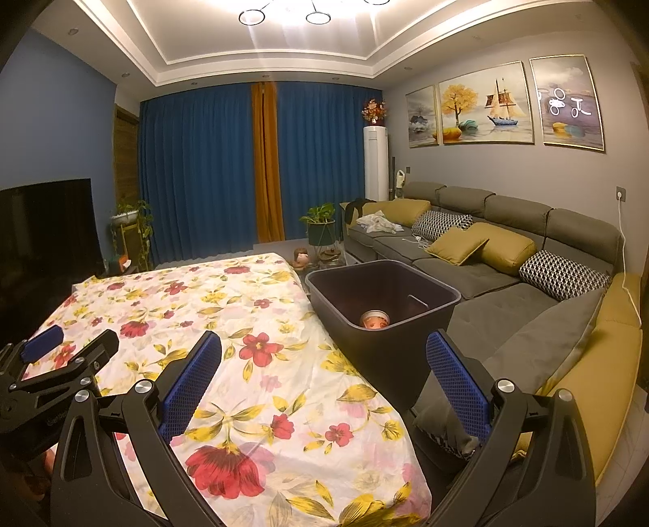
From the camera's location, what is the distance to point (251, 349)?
35.9 centimetres

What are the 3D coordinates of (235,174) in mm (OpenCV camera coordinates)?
(-1190, -1220, 3060)

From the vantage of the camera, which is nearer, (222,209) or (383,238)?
(383,238)

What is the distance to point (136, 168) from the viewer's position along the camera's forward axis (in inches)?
98.83

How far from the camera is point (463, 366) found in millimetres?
77

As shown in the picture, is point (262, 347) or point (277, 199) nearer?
point (262, 347)

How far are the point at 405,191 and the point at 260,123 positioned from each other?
2.158 meters

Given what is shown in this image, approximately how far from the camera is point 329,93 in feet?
9.994

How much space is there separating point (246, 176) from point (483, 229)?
9.391ft

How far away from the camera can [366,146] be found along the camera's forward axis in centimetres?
327.7

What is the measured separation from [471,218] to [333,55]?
8.455 feet

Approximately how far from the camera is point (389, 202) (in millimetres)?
2995

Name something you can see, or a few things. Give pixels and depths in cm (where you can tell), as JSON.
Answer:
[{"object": "dark bin", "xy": [442, 302]}, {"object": "small round cup", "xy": [375, 319], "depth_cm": 54.9}, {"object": "grey sofa", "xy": [507, 280], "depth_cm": 132.3}]

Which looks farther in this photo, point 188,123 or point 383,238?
point 188,123

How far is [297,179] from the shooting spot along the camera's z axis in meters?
3.335

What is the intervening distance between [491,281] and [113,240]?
10.252ft

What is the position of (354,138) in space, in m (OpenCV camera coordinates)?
(0.456, -1.880, 3.355)

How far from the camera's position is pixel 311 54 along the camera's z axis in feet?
7.525
